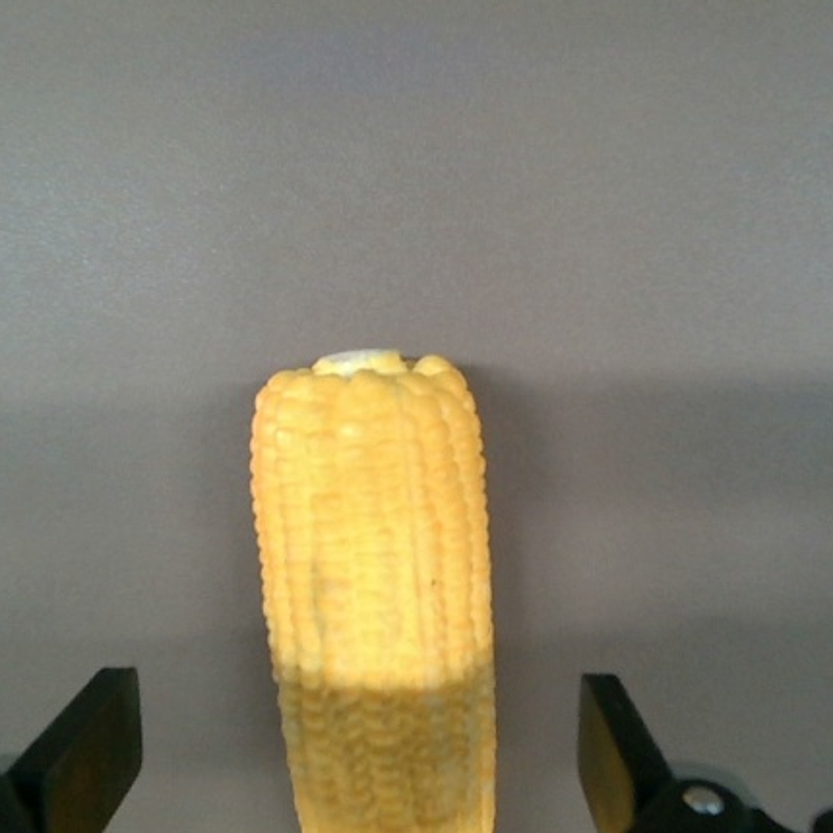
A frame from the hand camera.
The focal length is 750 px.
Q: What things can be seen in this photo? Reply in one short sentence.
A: An ear of yellow corn on a plain grey surface, with two dark gripper fingers at the lower edges.
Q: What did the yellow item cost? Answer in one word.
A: Unknown
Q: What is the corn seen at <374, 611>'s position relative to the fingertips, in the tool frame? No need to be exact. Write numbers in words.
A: Three millimetres right / twenty-two millimetres up / eleven millimetres back
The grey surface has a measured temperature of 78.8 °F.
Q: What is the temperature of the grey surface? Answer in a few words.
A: 78.8 °F
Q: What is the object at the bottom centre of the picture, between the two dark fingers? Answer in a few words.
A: An ear of corn.
